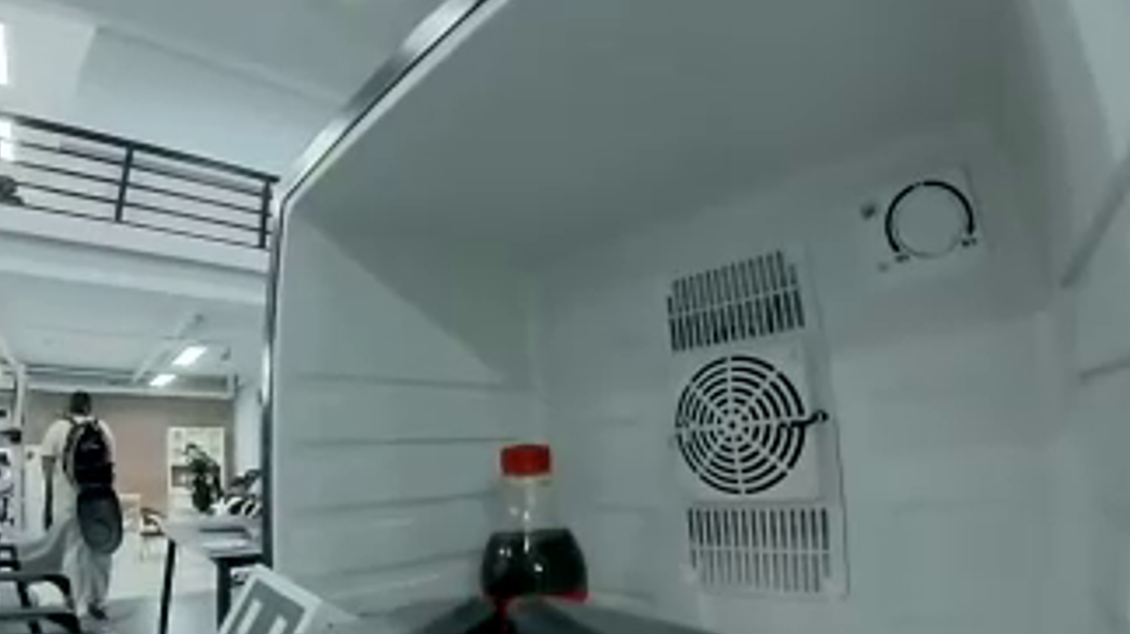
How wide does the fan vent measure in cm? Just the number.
8
